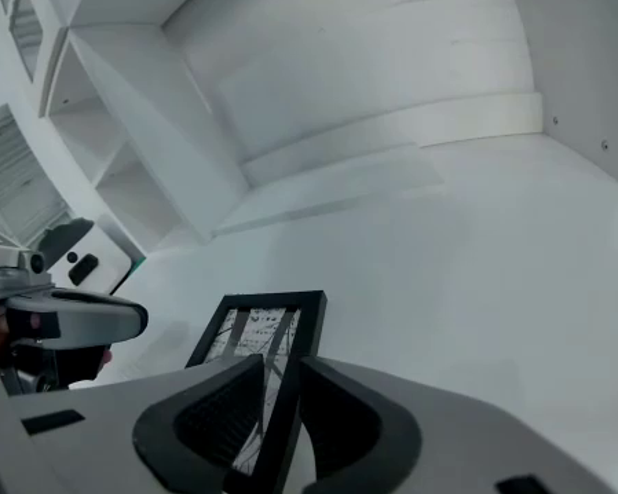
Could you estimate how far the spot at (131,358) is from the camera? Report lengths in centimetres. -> 21.0 centimetres
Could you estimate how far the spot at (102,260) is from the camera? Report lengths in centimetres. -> 74.4 centimetres
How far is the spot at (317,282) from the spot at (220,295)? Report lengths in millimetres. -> 130 millimetres
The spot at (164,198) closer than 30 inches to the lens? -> yes
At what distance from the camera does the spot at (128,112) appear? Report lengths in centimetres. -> 24.6 centimetres
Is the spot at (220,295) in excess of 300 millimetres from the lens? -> no
